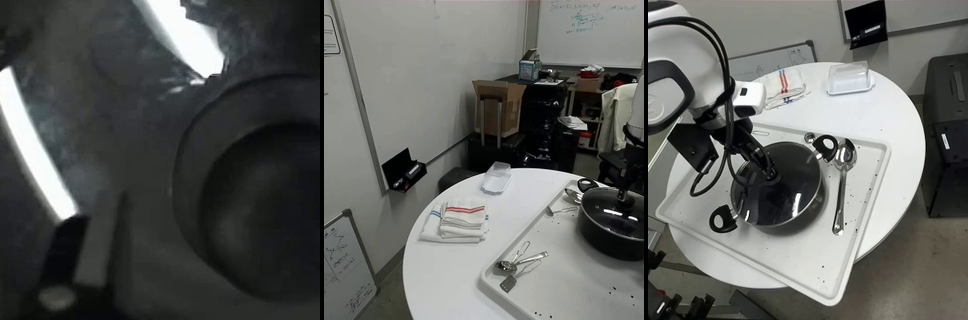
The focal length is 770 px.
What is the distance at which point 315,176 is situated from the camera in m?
0.166

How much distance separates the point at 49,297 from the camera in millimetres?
116

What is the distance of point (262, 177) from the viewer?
0.167m

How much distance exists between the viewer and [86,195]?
317 mm

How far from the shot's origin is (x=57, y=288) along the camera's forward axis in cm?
11.8

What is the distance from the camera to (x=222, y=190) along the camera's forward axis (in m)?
0.170

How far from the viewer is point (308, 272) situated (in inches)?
6.74
